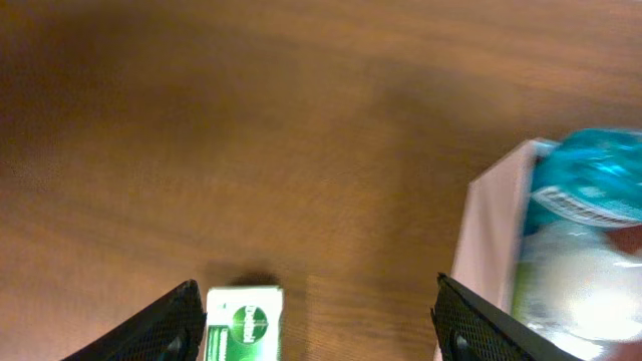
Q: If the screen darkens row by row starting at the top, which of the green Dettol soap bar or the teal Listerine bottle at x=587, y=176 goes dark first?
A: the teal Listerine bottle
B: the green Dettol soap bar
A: A: the teal Listerine bottle
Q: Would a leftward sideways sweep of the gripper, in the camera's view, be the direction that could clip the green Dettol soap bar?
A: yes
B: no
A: A: yes
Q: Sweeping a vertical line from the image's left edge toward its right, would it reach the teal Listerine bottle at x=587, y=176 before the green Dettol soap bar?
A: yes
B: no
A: B: no
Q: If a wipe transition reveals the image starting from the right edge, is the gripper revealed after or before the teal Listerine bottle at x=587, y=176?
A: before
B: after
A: B: after
